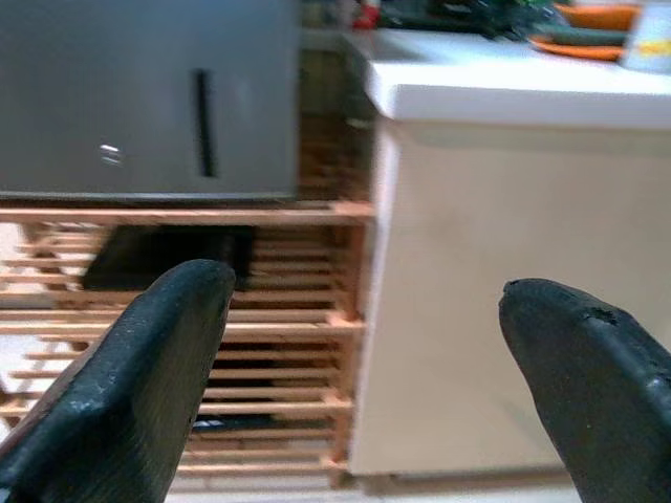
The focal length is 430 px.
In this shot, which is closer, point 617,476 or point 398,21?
point 617,476

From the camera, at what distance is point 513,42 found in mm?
831

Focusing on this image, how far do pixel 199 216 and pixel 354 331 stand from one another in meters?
0.268

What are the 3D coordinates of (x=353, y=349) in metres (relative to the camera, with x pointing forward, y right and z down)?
(0.633, 0.026, 0.153)

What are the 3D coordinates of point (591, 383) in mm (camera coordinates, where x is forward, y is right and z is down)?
(71, 43, 23)

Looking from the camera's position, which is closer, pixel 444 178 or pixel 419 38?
pixel 444 178

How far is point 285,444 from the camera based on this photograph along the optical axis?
881 millimetres

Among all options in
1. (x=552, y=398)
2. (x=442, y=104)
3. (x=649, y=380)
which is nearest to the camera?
(x=649, y=380)

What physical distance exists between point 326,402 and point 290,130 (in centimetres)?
48.6

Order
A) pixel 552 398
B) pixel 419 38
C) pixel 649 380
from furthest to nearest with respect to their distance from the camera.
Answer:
pixel 419 38 → pixel 552 398 → pixel 649 380

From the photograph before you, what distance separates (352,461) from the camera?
0.801 m

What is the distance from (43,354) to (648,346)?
103.5 cm

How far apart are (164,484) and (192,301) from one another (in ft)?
0.102

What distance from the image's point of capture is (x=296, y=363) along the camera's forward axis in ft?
2.667

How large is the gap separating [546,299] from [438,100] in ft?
1.162

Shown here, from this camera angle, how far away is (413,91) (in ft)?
1.288

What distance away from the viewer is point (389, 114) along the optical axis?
1.345 ft

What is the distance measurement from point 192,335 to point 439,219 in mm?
434

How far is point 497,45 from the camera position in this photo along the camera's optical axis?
0.803 m

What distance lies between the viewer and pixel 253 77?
16.87 inches

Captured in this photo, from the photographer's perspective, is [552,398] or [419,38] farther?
[419,38]

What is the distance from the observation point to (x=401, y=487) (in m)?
0.841

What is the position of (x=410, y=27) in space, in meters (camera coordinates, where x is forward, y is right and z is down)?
(0.911, 0.160, -0.471)
